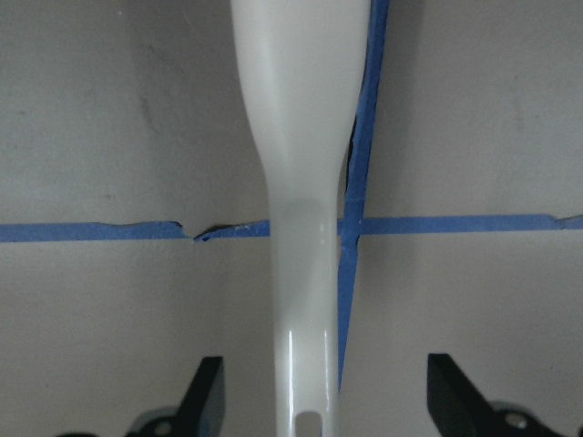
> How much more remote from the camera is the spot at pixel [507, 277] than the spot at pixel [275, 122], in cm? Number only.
10.8
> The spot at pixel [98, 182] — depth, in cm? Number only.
19.0
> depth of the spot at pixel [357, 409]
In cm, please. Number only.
28.7
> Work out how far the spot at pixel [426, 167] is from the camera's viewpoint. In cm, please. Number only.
19.8
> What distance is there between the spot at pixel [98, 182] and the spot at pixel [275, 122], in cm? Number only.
10.3
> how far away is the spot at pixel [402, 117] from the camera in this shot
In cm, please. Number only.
18.5
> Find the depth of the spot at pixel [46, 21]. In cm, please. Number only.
15.6
